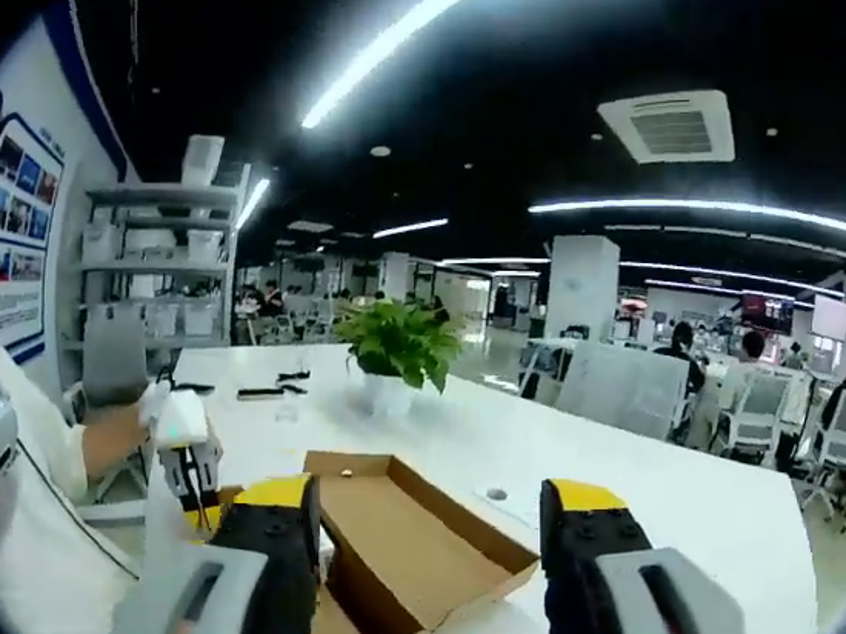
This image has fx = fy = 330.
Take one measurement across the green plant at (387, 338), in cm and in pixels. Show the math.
True size ≈ 33.9 cm
Opposite edges: (340, 324), (452, 358)
Apparent size = sqrt((452 - 340)^2 + (358 - 324)^2) = 117 px
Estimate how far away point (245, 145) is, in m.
2.687
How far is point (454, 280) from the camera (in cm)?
532.7
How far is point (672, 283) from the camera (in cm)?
429.3
